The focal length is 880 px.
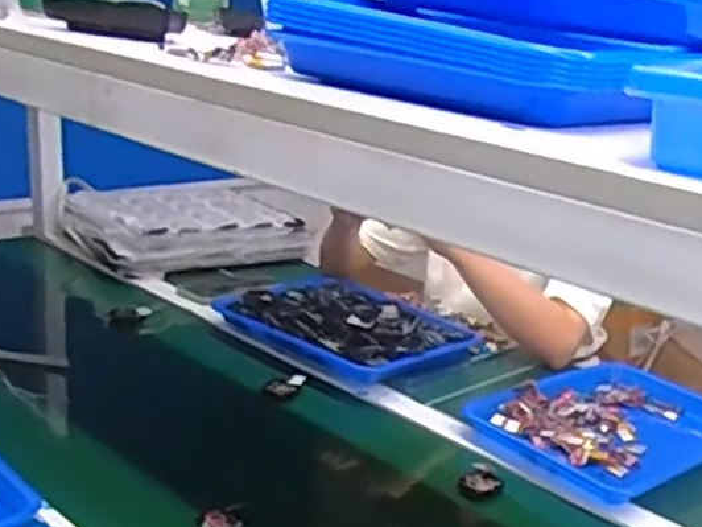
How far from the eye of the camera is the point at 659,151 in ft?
1.242

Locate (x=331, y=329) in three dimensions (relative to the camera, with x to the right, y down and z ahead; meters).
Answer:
(-0.022, 0.085, 1.138)

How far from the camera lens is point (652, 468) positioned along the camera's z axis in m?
0.912

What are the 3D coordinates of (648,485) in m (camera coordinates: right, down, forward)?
(0.311, 0.232, 0.878)

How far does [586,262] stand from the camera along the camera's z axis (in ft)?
1.250

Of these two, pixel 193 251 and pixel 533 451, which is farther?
pixel 193 251

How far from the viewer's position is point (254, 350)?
1.168 meters

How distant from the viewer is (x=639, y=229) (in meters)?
0.358

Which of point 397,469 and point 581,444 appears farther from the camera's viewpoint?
point 397,469

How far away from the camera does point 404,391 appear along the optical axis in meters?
1.071

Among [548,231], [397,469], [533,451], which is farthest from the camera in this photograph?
[397,469]

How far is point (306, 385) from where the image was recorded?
3.547 ft

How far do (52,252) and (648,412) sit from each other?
3.336ft

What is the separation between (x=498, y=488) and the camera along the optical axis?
87.7cm

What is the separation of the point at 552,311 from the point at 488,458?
0.309m

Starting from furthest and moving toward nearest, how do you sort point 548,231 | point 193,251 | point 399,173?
point 193,251 → point 399,173 → point 548,231

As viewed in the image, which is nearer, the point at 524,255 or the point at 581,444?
the point at 524,255

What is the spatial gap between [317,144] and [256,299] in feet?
2.484

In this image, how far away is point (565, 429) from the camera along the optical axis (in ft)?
3.215

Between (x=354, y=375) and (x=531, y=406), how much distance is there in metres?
0.216

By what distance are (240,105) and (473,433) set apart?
1.837 ft

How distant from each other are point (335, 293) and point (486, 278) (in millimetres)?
234

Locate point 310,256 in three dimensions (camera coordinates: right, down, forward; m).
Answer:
(-0.066, -0.010, 1.559)
